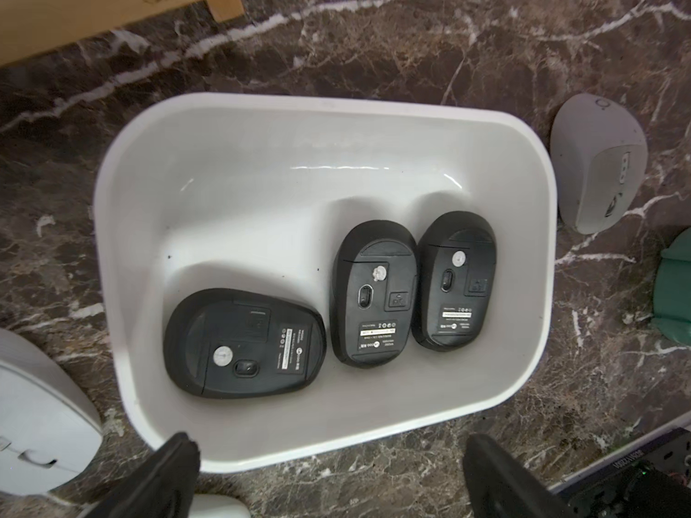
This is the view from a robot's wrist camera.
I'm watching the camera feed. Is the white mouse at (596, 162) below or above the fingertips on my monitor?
The white mouse at (596, 162) appears above the fingertips in the picture.
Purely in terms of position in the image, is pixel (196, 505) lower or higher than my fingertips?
Pixel (196, 505) is lower in the image.
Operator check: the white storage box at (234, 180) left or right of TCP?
Pretty sure it's left.
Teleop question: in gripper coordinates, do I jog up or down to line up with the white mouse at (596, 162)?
It's up in the gripper's frame.
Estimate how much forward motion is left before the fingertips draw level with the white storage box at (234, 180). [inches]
About 5 in along the axis.
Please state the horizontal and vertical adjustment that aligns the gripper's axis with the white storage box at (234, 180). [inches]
Go 2 in left and 2 in up.
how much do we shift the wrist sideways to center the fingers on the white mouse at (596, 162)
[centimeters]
It comes to 20 cm right.
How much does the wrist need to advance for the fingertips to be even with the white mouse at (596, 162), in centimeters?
About 18 cm.
